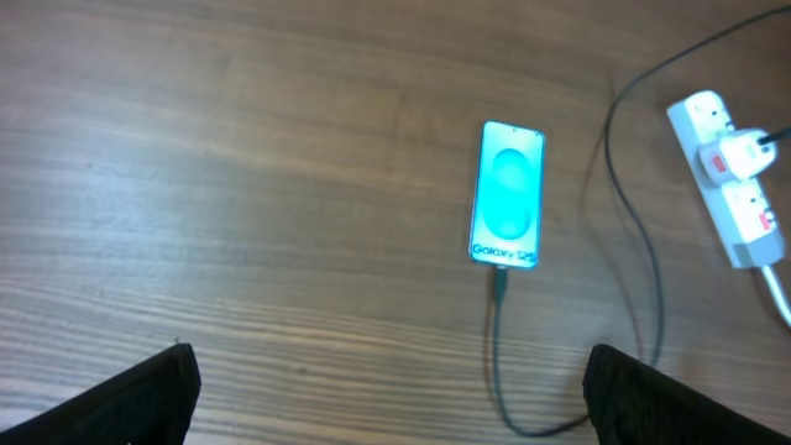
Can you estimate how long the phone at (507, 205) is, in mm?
144 mm

